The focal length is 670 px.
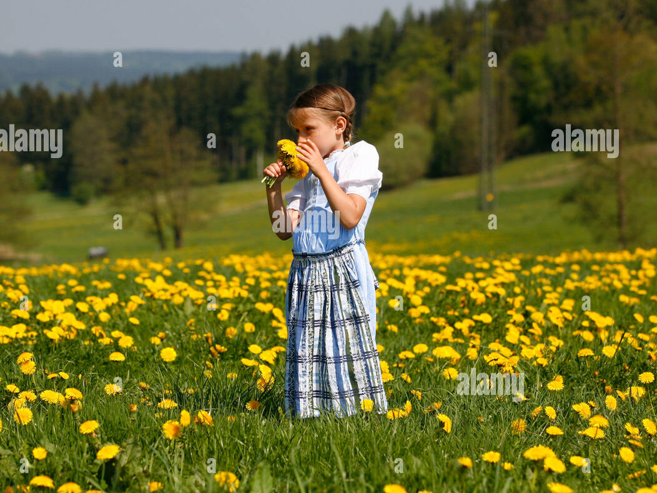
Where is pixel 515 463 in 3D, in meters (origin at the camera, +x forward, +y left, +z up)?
(2.39, -0.66, -0.77)

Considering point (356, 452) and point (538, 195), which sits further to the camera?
point (538, 195)

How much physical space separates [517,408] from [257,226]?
45037 millimetres

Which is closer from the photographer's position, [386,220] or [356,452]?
[356,452]

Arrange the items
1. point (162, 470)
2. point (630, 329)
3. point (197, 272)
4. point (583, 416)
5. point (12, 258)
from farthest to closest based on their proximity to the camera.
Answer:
point (12, 258) > point (197, 272) > point (630, 329) > point (583, 416) > point (162, 470)

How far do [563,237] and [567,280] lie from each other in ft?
80.0

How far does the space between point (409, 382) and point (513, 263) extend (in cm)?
398

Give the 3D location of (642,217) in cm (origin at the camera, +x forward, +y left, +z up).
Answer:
(1962, -906, 83)

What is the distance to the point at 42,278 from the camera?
610 cm

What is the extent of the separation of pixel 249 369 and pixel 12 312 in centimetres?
178

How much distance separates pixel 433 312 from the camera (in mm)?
5206

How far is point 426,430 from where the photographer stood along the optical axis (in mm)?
2712

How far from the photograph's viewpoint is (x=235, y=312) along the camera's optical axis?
195 inches

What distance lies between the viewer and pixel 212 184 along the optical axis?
1652 inches

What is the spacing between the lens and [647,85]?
2050 cm

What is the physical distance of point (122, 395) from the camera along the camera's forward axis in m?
3.15

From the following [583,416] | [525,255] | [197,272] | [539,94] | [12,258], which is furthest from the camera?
[539,94]

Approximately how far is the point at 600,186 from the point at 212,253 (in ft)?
51.5

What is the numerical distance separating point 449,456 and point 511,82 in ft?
231

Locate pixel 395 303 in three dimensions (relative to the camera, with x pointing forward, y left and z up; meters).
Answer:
(5.23, -0.52, -0.45)

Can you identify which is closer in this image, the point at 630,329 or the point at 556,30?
the point at 630,329

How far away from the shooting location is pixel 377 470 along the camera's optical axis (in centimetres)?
230

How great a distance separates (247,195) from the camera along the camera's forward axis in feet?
217
